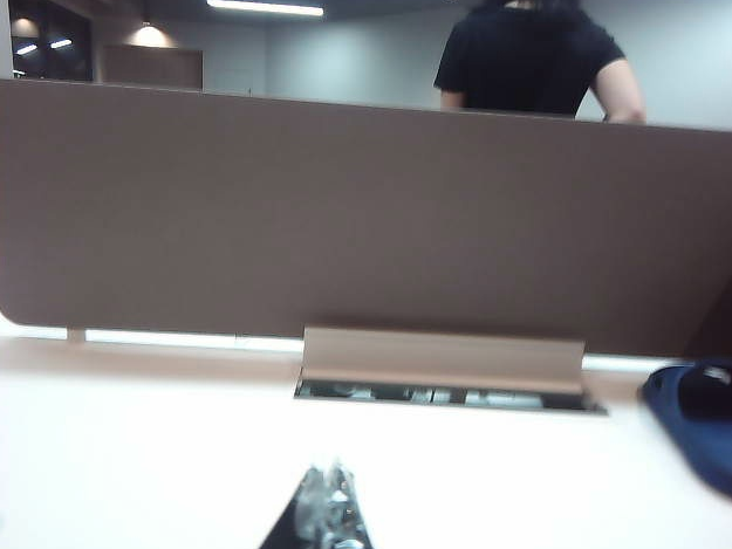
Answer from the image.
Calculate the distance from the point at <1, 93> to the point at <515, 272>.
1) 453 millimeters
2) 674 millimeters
2) 674 millimeters
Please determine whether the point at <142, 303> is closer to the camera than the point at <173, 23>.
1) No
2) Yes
2) Yes
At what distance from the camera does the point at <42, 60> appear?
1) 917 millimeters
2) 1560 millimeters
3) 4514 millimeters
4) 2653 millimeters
3) 4514 millimeters
